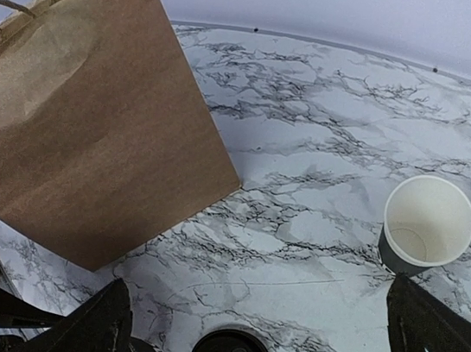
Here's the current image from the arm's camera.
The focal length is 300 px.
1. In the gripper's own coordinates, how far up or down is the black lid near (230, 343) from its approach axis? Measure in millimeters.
Move the gripper 212 millimeters down.
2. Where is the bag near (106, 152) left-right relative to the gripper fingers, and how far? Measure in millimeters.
143 millimeters left or so.
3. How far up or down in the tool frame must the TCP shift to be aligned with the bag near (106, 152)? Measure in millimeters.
The gripper should go 29 millimeters down.
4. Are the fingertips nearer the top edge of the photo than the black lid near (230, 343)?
Yes.
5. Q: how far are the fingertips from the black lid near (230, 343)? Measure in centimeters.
Roughly 23.2 centimeters.
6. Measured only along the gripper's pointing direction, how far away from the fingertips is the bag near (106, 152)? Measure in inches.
It's 6.8 inches.
